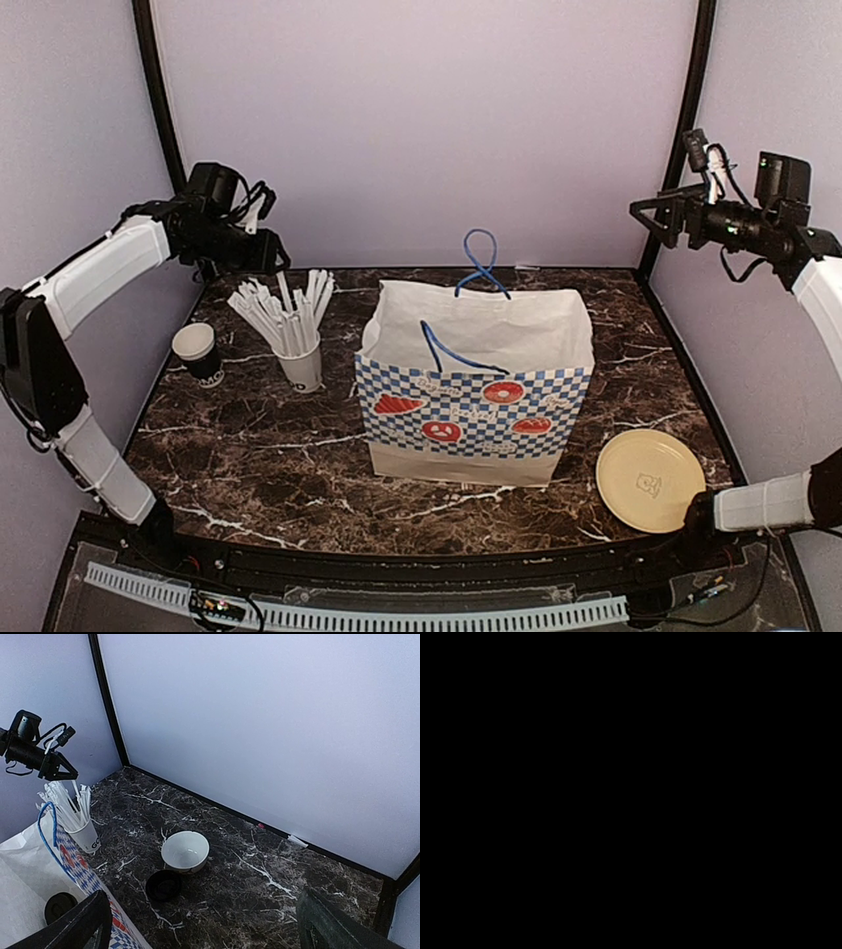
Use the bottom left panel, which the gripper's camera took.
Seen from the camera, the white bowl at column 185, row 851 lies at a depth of 22 in.
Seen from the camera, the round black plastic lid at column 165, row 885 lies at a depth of 20 in.
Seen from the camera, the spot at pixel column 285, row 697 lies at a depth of 17 in.
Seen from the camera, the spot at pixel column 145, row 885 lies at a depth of 21 in.
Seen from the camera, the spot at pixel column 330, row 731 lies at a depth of 16 in.
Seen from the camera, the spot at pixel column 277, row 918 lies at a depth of 16 in.
